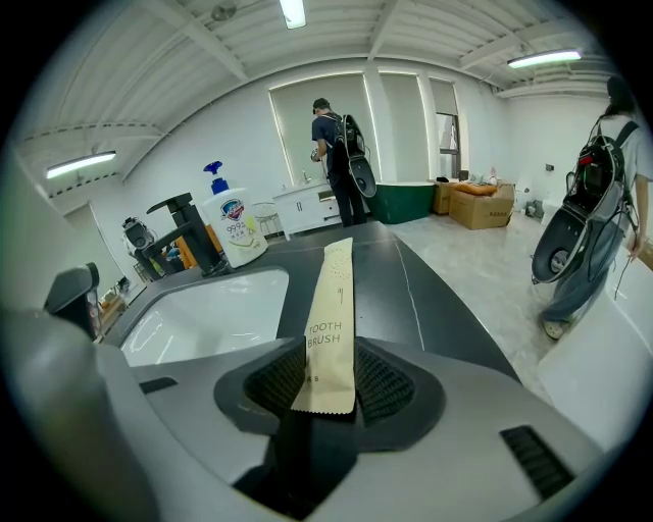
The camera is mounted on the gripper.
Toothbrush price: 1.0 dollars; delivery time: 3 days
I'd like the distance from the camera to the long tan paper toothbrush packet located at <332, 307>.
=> About 0.15m.
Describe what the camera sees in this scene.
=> A gripper is at a dark countertop with a white sink, holding or touching a long tan paper packet. A white pump bottle and some black items stand near the sink. Behind them is a bright white room with cardboard boxes, a green tub and two people wearing equipment on their backs.
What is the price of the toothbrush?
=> The toothbrush costs 1.0 dollars.
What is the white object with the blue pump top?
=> A pump soap bottle
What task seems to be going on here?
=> The gripper seems to be picking up or placing a packaged toothbrush at a sink counter.
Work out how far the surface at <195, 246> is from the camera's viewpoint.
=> About 0.27m.
